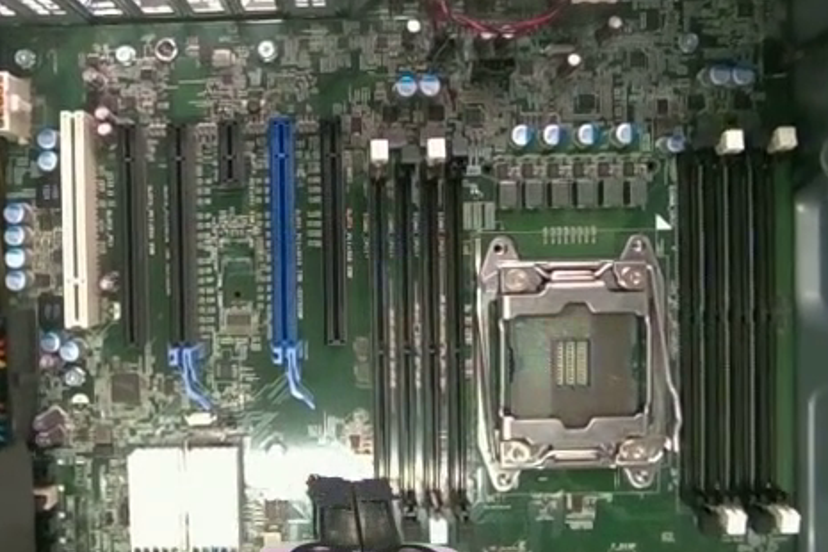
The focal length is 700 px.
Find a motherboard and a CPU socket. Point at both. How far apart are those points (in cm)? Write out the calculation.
Motherboard: pixel (472, 271), depth ≈ 28.4 cm
CPU socket: pixel (576, 392), depth ≈ 28.3 cm
Difference across the image ≈ 6.5 cm
Depth difference = 28.4 - 28.3 = 0.1 cm
Distance = sqrt(difference across the image^2 + depth difference^2) = sqrt(6.5^2 + 0.1^2) = 6.5 cm
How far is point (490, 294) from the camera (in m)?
0.284
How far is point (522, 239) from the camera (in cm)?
28.4
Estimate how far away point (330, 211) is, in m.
0.286
